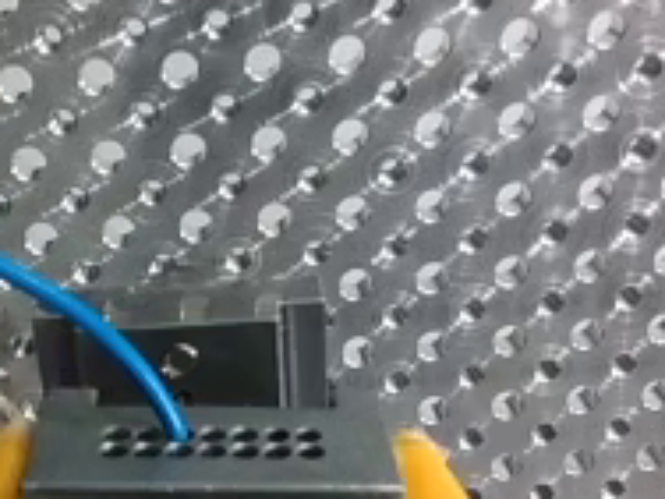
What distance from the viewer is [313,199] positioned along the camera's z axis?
10.67 inches

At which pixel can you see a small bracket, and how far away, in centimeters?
(182, 341), 13.6 centimeters

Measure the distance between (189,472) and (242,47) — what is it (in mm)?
157

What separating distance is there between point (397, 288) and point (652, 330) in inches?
2.75

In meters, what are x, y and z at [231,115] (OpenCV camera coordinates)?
(-0.025, -0.033, 0.261)

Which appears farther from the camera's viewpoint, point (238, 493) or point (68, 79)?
point (68, 79)

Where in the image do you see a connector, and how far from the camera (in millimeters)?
(206,468), 116 millimeters

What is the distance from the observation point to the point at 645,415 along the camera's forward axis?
1.001 feet

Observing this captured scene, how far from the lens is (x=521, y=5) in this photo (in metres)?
0.259

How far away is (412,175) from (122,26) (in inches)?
3.15

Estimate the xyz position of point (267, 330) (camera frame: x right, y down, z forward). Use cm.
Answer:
(-0.8, 1.0, 13.6)

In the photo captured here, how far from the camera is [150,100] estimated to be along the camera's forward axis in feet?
0.844

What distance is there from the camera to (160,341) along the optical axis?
135 mm

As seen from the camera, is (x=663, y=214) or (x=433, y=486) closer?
(x=433, y=486)

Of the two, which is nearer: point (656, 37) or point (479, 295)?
point (656, 37)

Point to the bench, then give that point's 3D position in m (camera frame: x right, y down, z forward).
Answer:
[592,122], at (0.063, -0.031, 0.273)

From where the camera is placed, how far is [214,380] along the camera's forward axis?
138mm

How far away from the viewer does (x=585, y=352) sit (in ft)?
0.968

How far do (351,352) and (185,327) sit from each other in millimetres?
156

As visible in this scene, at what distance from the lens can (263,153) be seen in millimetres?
266
